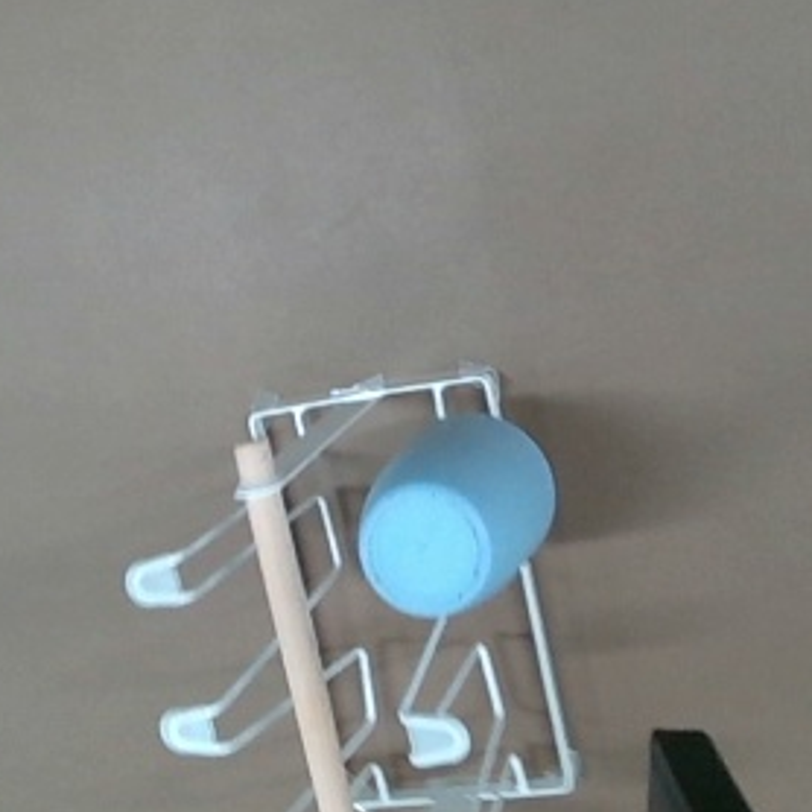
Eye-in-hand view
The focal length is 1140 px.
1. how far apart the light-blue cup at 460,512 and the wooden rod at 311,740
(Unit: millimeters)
Around 109 millimeters.
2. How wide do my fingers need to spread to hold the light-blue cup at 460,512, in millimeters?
Around 65 millimeters.
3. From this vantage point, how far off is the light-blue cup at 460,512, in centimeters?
Around 42.4 centimeters.
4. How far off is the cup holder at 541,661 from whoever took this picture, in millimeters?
Around 598 millimeters.
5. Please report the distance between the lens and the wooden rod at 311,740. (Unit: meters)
Around 0.441 meters.
